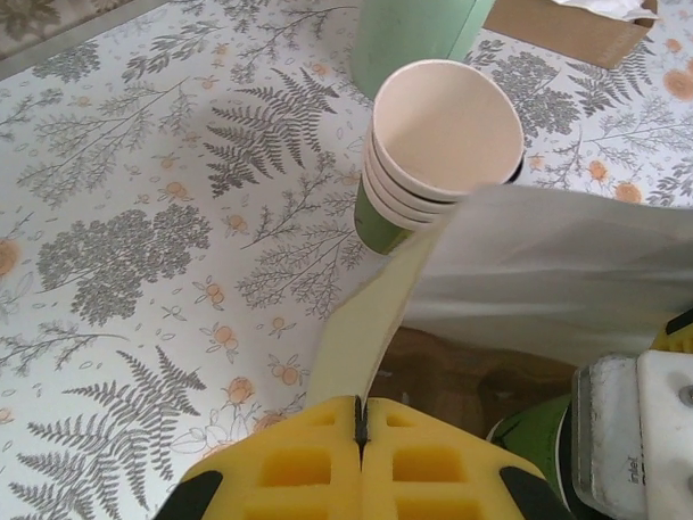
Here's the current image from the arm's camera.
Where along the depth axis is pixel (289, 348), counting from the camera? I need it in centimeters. It's about 35.1 cm away.
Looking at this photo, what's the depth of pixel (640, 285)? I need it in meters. Pixel (640, 285) sits about 0.181 m away.
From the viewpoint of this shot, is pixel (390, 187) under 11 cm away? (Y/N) N.
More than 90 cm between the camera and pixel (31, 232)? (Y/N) N.
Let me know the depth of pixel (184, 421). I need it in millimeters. 325 mm or so.
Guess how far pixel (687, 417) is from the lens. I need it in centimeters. Around 10.5 cm.
